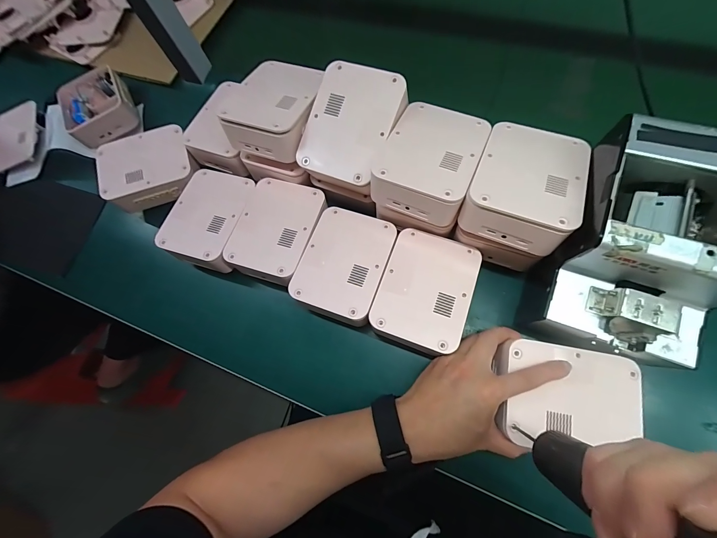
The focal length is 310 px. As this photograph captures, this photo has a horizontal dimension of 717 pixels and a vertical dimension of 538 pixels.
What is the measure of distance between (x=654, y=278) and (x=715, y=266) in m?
0.062

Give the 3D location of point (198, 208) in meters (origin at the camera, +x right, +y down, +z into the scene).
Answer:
(-0.213, -0.081, 0.408)

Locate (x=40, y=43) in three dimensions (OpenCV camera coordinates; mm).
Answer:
(-599, -424, 575)

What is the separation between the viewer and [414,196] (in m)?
0.307

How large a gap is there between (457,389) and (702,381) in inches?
11.00

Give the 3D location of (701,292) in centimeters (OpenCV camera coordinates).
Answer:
(30.3, 2.1, 26.9)

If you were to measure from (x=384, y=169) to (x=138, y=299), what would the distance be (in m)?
0.708

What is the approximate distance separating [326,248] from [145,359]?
0.774m

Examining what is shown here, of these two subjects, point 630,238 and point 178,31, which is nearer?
point 630,238

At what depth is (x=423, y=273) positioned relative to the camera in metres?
0.343

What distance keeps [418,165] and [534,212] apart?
11.8cm

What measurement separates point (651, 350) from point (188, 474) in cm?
44.7

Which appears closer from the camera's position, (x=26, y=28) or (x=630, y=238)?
(x=630, y=238)

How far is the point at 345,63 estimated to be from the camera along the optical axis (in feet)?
1.138

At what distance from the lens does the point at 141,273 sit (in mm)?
700

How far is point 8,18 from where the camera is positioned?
1.896 ft

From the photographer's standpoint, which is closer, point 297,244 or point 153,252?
point 297,244

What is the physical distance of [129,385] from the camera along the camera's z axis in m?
0.844

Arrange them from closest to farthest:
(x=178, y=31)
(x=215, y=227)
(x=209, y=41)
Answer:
(x=215, y=227), (x=178, y=31), (x=209, y=41)

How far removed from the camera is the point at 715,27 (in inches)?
22.66

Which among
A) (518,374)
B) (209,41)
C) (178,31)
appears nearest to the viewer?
(518,374)

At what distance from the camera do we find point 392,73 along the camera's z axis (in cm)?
33.5

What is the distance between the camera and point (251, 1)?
1.929 ft
